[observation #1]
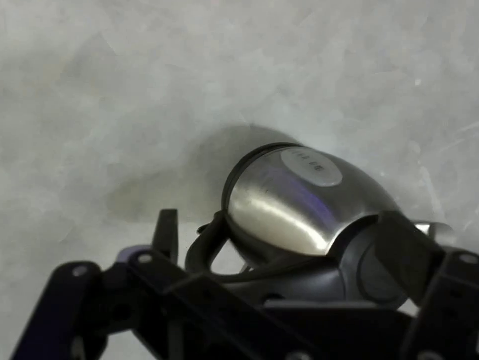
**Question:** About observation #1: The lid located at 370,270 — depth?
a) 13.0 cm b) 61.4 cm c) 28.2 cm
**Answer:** c

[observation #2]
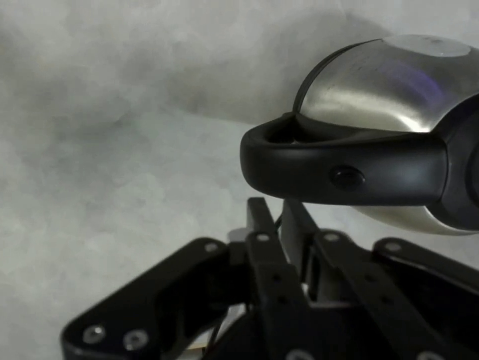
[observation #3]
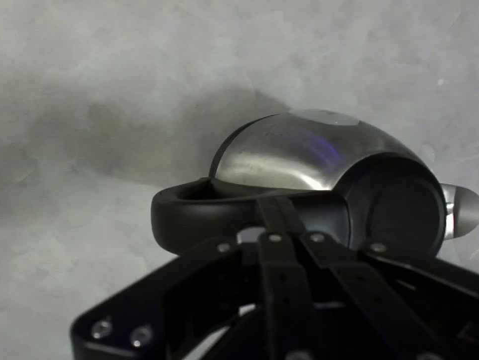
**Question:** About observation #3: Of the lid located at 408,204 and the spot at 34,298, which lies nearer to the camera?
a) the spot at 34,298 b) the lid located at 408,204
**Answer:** b

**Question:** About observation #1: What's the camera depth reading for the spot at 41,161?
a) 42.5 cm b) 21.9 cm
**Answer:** a

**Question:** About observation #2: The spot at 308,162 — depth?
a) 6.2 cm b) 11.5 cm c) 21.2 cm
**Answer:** c

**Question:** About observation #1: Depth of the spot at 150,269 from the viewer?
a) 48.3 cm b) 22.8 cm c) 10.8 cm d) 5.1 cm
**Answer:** c

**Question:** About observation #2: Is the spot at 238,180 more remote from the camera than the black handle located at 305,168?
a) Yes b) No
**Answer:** a

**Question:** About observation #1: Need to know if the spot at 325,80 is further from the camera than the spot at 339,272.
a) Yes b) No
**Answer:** a

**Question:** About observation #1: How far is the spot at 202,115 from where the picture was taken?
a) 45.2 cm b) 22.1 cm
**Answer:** a

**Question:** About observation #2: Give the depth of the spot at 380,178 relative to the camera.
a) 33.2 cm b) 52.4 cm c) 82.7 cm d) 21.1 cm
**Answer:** d

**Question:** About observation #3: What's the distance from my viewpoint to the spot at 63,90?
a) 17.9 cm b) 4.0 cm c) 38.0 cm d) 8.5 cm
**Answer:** c

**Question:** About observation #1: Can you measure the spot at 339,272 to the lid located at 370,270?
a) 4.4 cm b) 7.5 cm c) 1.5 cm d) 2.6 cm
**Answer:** d

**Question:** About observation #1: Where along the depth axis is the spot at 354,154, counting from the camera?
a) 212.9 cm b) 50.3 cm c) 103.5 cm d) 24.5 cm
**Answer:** b

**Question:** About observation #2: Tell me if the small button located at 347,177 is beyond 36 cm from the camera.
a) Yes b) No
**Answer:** b

